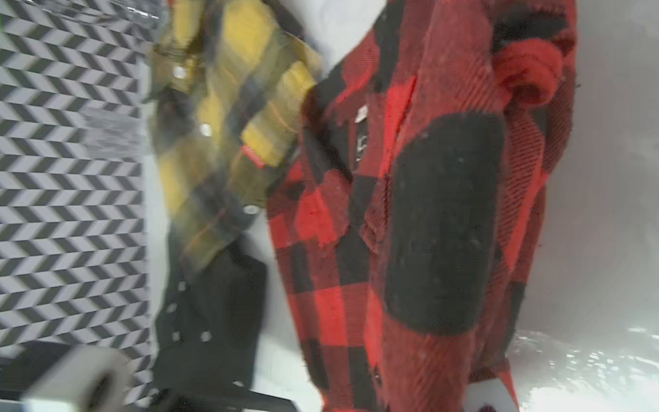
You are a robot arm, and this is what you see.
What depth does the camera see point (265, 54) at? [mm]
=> Roughly 294 mm
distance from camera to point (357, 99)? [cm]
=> Roughly 22.1 cm
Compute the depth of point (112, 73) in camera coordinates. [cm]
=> Roughly 68.4 cm
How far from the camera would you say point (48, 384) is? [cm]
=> Roughly 18.3 cm
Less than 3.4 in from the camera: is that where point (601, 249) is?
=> No
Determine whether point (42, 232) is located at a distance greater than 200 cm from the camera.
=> No
